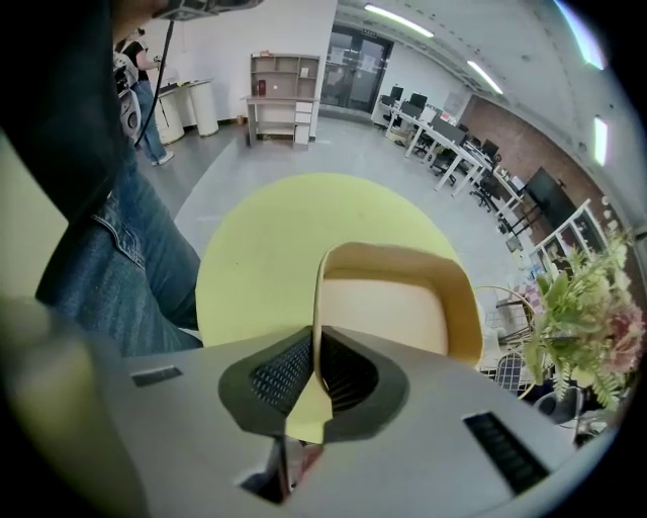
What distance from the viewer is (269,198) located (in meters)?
0.330

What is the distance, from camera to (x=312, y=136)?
2.164 metres

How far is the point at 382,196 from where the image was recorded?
412 millimetres

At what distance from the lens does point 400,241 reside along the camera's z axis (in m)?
0.333

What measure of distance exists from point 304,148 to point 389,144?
94.30 inches

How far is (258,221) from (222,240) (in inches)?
3.11

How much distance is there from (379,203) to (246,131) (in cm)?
241.4

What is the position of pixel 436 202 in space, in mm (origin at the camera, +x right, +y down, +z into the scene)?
(1762, -761, 1914)

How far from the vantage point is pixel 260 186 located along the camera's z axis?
1454mm

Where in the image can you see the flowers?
(580, 304)

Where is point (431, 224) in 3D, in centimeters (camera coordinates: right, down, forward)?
(33.1, -8.6, 39.0)

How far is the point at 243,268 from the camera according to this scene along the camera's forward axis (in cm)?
24.0

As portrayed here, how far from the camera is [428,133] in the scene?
2.020 metres

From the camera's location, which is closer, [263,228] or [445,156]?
[263,228]

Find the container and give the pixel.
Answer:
(390, 304)

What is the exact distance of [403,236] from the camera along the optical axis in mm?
344

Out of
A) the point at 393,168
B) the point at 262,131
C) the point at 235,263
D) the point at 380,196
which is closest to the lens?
the point at 235,263

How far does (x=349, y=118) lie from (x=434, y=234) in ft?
17.156

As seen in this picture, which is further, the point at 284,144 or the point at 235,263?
the point at 284,144
